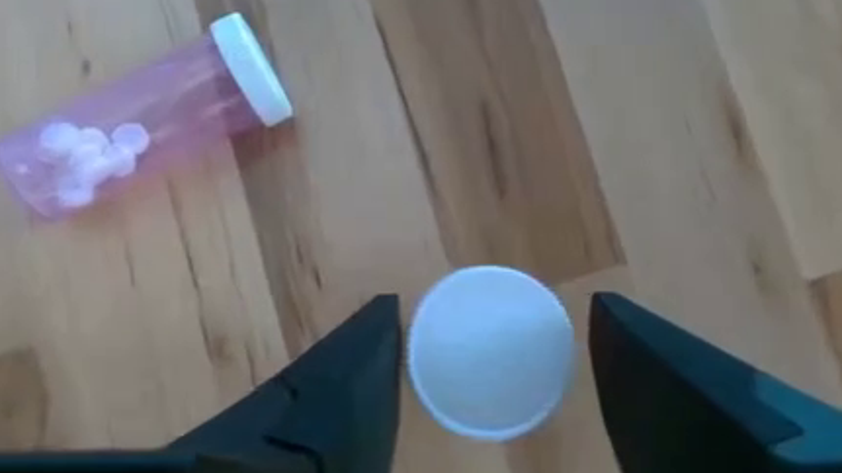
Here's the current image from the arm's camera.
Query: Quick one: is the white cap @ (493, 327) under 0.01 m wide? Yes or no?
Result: No
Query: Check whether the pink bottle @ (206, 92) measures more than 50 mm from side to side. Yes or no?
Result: No
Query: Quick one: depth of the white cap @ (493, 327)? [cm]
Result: Approximately 9.6 cm.
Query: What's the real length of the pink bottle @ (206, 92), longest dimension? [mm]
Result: Roughly 71 mm at its longest.
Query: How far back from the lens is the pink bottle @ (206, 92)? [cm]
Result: About 16.0 cm.
